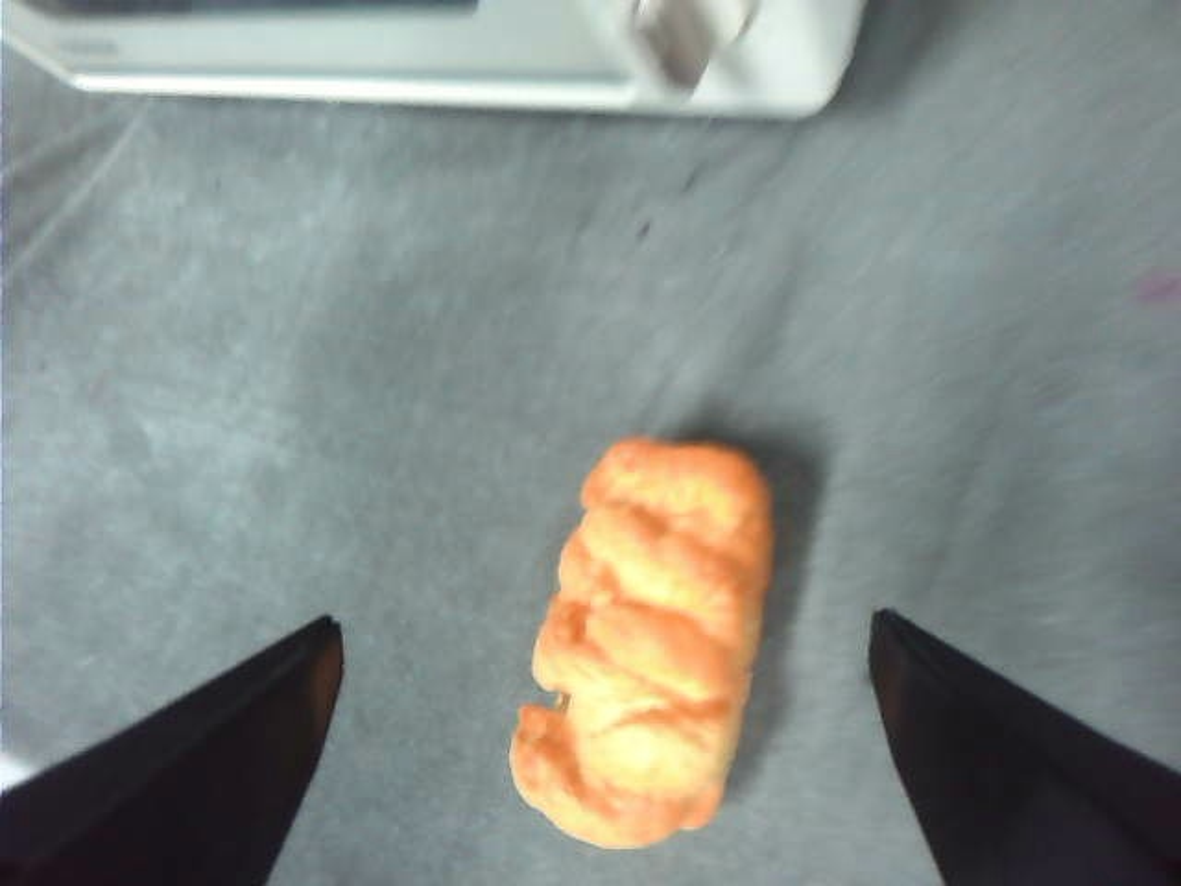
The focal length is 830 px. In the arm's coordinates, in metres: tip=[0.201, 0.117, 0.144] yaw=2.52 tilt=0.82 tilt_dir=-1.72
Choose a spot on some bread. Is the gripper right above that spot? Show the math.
Bread: pixel (652, 637)
Where the gripper would land: (802, 685)
Offset right in the picture ≈ -0.026 m
Offset up in the picture ≈ 0.009 m
Picture right, in the arm's axes = (cos(yaw), sin(yaw)) = (cos(2.52), sin(2.52)) = (-0.813, 0.582)
Picture up, in the arm's axes = (-sin(yaw), cos(yaw)) = (-0.582, -0.813)
Move = offset right × picture right + offset up × picture up = -0.026 × (-0.813, 0.582) + 0.009 × (-0.582, -0.813) = (0.016, -0.022) m
Goal = tip + move = (0.201, 0.117) + (0.016, -0.022) = (0.217, 0.095) m
Distance to move = √(0.016² + (-0.022)²) = 0.027 m
Lined up (within 0.02 m)? 0.027 ≥ 0.02, so no
